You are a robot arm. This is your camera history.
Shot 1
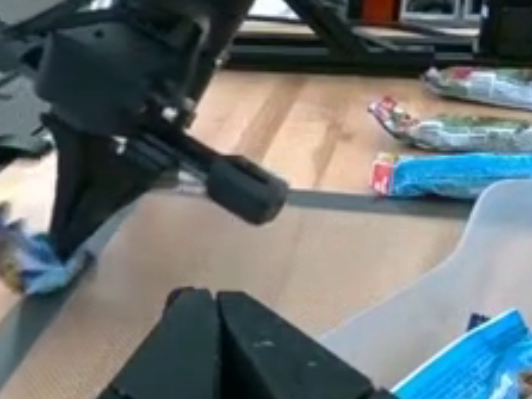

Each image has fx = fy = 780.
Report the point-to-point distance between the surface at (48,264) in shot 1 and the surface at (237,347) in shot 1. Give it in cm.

35.0 cm

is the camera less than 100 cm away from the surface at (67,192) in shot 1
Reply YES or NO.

YES

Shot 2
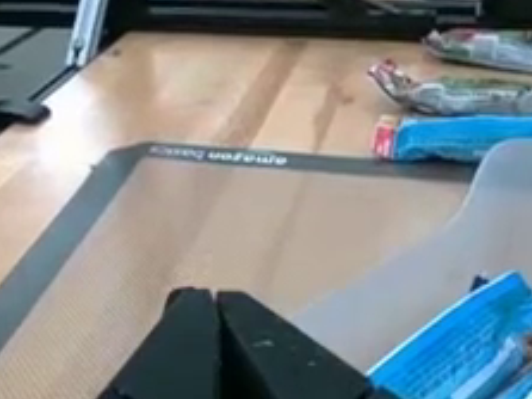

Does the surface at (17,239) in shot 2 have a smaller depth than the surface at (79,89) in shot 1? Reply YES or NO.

NO

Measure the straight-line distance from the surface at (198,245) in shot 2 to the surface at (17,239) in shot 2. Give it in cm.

10.2 cm

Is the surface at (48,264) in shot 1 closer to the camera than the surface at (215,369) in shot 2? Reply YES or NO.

NO

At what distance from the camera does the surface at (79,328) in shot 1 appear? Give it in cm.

38.0 cm

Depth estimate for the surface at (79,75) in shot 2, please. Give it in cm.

66.4 cm

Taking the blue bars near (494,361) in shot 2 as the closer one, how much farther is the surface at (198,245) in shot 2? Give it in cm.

10.8 cm

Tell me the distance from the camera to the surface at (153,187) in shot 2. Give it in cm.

47.9 cm

